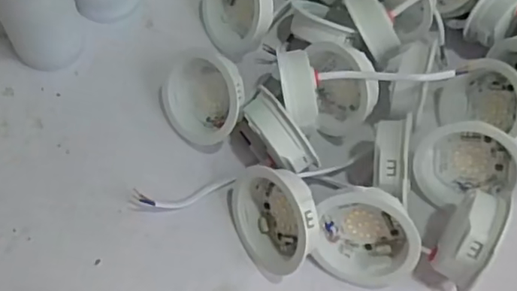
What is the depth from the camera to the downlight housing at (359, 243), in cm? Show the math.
Edge pixels: (311, 251), (421, 251)
Actual span parallel to the image plane ≈ 7.4 cm
Apparent span = 421 - 311 = 110 px
Focal length ≈ 550 px
Depth = focal length × actual span / apparent span = 550 × 7.4 / 110 = 37.0 cm
